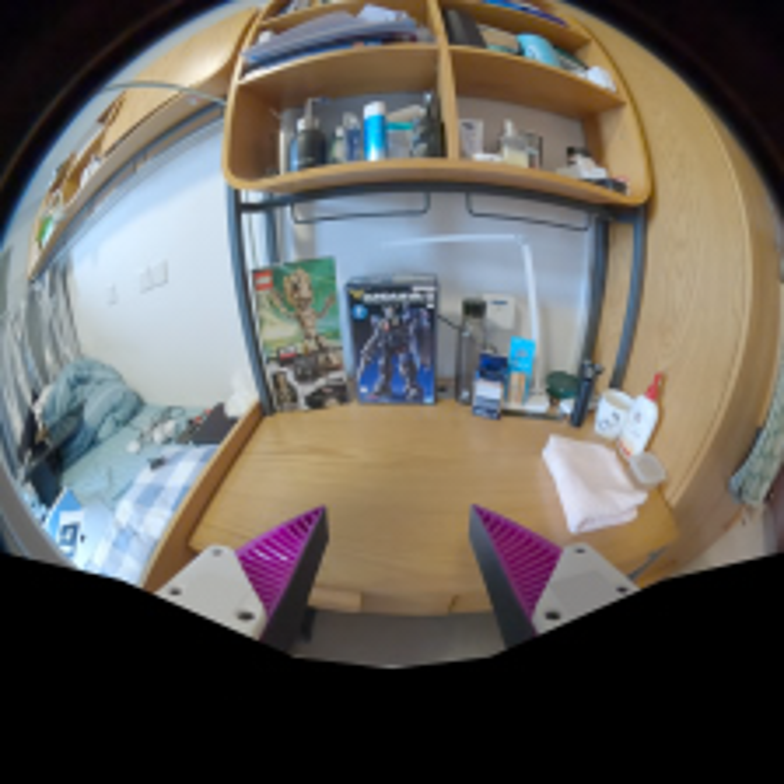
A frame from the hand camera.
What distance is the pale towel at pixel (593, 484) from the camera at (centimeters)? Its depth is about 42.7 cm.
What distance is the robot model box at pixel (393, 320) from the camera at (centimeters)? Its depth is about 64.5 cm.
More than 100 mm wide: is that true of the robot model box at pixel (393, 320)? Yes
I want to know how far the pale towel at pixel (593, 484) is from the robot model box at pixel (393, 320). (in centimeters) Approximately 51.4 cm.
